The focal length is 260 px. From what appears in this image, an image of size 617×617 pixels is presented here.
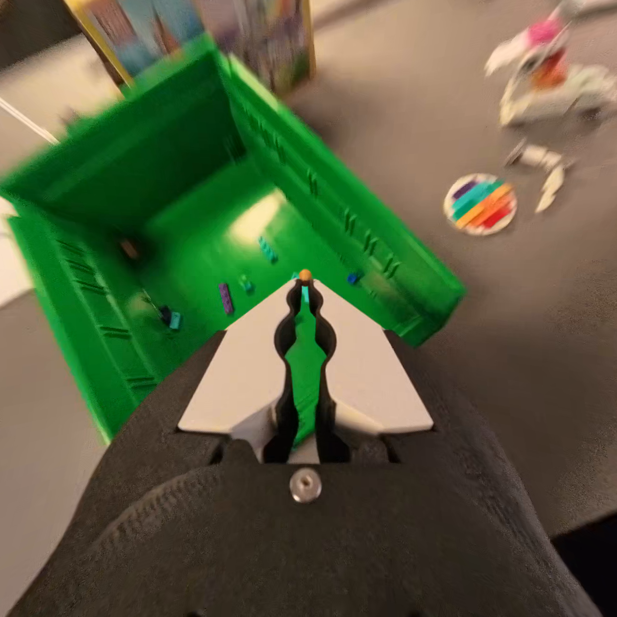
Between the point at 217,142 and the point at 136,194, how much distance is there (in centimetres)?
10.0

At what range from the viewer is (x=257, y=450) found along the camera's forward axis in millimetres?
70

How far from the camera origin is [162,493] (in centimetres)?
4.9

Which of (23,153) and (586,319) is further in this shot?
(23,153)

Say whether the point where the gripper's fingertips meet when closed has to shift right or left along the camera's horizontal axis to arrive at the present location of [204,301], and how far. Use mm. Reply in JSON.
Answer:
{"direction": "left", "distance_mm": 107}

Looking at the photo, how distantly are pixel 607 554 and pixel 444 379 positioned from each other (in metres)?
0.305

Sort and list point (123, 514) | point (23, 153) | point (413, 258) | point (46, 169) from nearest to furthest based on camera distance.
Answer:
point (123, 514)
point (413, 258)
point (46, 169)
point (23, 153)

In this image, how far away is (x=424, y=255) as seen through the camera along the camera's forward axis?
15.0 centimetres

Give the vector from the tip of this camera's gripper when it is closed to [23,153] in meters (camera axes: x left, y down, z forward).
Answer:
(0.378, -0.191, 0.191)

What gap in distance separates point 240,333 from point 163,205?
0.894ft

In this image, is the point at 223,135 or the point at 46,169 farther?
the point at 223,135

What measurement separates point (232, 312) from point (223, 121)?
0.192 metres

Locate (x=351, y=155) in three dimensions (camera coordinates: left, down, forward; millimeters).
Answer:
(-48, -172, 289)

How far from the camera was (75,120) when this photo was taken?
346 millimetres

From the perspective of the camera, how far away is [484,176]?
0.262 meters

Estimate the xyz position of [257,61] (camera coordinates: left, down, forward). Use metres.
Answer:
(0.053, -0.255, 0.267)

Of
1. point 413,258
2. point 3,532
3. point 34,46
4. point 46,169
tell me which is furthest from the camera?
point 34,46

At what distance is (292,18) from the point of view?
0.253m

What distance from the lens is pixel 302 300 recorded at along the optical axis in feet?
0.833

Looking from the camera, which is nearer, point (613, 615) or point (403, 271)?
point (403, 271)

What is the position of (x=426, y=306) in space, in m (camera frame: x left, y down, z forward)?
(-0.082, -0.002, 0.180)

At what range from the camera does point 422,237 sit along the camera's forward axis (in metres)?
0.259

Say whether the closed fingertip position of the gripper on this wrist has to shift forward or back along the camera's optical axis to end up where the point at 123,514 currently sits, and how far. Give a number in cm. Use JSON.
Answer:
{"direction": "back", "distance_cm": 10.3}

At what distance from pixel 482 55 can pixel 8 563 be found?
2.331 ft

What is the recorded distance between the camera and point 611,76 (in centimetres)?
27.4

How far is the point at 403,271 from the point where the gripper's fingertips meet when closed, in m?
0.071
